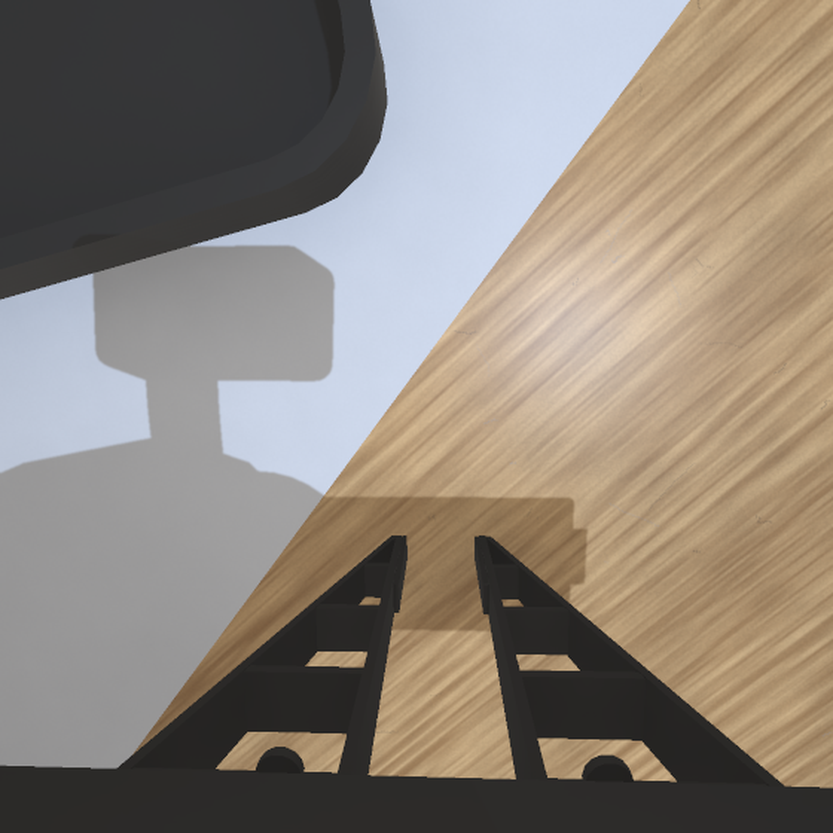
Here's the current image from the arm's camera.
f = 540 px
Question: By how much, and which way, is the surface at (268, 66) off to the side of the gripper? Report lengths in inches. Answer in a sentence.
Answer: The lateral move that lines the hand up with the surface at (268, 66) is 1.8 in to the left.

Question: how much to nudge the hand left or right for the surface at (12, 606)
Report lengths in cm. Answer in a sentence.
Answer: I need to move sideways to line up with the surface at (12, 606), and the move is 14.1 cm to the left.

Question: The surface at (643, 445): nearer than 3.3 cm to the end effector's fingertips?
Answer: no

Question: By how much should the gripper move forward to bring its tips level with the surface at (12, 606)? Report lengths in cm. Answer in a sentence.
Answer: For the fingertips to be even with the surface at (12, 606), the arm must advance 1.7 cm.

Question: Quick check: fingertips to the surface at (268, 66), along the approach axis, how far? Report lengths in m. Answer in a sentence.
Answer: Measured along the approach axis, the fingertips are short of the surface at (268, 66) by 0.009 m.

